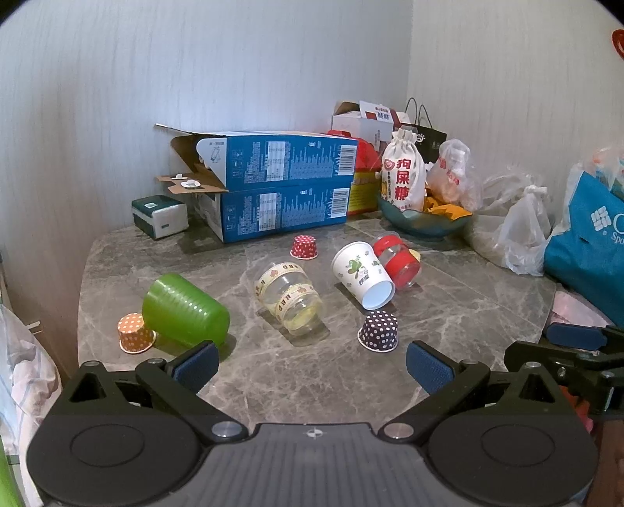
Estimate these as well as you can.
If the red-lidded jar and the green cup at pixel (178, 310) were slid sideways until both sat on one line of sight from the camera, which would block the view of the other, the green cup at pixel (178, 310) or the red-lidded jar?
the green cup
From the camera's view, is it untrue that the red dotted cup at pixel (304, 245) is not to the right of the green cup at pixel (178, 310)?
yes
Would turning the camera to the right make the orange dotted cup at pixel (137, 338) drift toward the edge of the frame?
yes
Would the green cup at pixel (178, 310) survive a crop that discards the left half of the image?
no
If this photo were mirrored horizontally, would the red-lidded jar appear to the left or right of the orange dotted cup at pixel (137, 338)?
left
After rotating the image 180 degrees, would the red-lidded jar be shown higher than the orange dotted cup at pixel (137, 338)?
no
